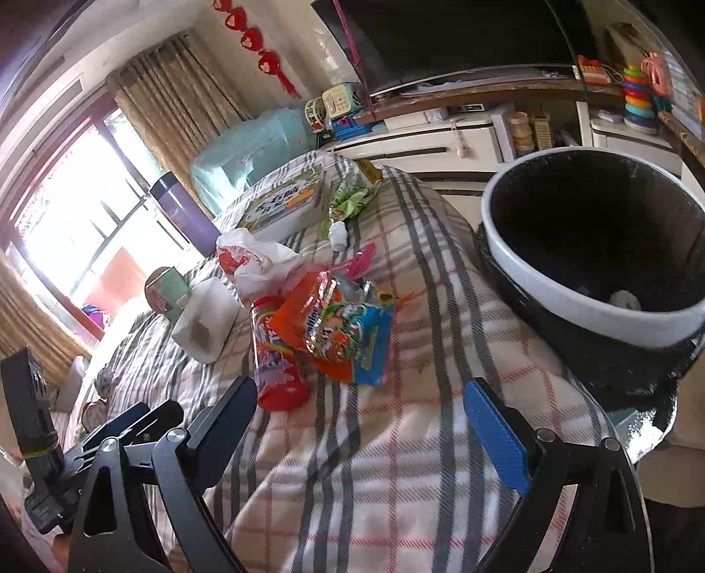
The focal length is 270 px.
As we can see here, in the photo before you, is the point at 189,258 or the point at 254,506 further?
the point at 189,258

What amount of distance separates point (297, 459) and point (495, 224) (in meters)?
0.187

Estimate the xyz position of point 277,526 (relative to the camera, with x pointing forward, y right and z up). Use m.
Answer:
(0.110, -0.046, -0.128)

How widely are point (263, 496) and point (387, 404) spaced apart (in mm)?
97

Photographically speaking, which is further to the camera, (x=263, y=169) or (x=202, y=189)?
(x=202, y=189)

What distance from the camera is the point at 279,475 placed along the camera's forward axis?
0.132m

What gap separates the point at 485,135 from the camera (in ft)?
2.653

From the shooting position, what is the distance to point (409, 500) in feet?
0.318

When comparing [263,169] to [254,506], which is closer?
[254,506]

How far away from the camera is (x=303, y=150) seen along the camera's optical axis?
143.3 cm

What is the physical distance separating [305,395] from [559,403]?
141mm

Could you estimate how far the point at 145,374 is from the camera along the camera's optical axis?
317 millimetres

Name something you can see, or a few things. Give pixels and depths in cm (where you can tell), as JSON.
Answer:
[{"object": "TV stand", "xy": [485, 119], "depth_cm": 76.9}, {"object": "green wrapper", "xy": [350, 199], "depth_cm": 26.9}, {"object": "bin", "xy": [573, 291]}, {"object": "red tube", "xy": [278, 353], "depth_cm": 16.7}]

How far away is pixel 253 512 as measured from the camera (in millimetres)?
121

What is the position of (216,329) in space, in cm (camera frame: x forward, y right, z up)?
(23.8, -13.8, -2.7)

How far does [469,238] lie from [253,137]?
171.0cm

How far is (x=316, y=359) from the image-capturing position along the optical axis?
15.7 centimetres

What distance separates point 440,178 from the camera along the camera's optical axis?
110.9cm
